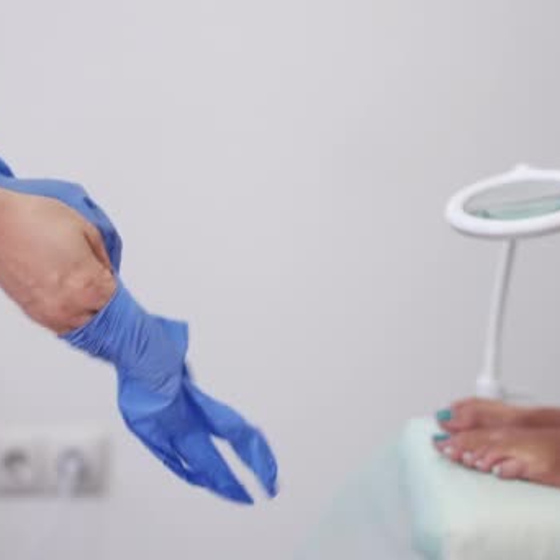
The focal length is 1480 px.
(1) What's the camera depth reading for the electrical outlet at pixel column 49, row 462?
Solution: From the viewpoint of this photo, the electrical outlet at pixel column 49, row 462 is 1.9 m away.
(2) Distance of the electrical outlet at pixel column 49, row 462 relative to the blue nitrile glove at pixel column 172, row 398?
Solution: Measured in 3D, the distance from the blue nitrile glove at pixel column 172, row 398 to the electrical outlet at pixel column 49, row 462 is 0.8 m.
